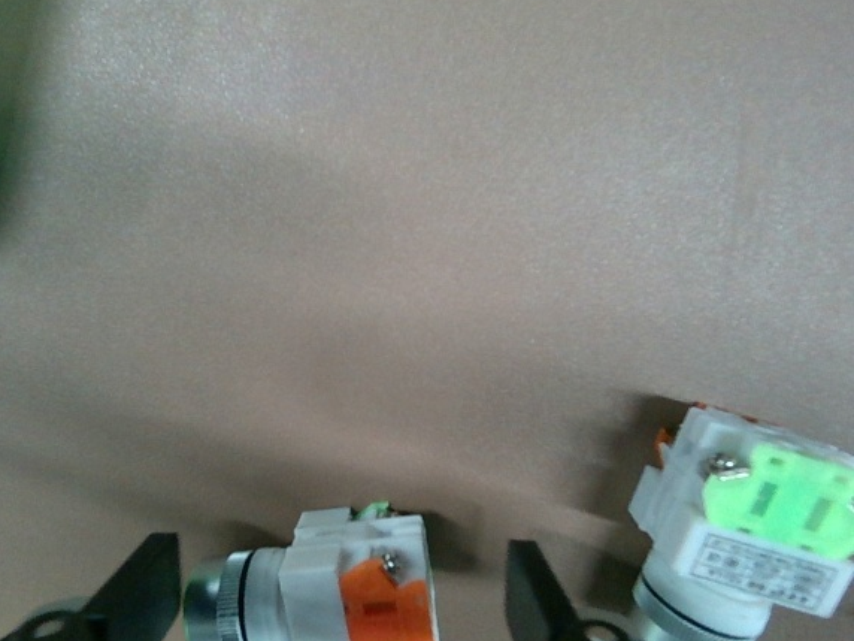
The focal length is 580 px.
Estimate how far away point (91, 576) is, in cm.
17.2
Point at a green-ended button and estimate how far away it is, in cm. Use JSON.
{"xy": [792, 501], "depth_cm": 12.2}
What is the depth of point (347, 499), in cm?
16.0
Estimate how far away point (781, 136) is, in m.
0.130
